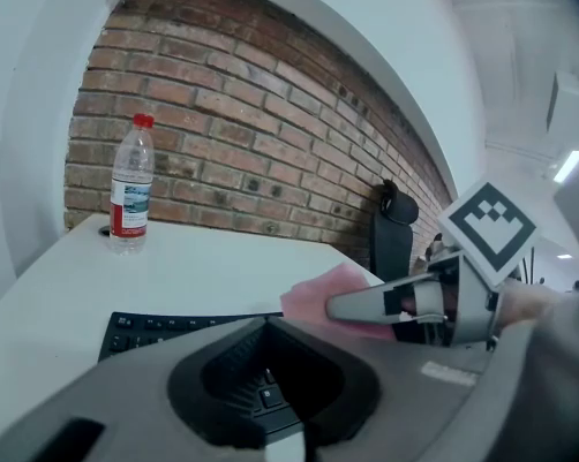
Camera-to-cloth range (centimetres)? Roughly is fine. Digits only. 19
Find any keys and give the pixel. 155,333
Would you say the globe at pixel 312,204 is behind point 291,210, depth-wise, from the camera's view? not in the image
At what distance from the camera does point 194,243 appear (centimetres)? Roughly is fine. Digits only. 35
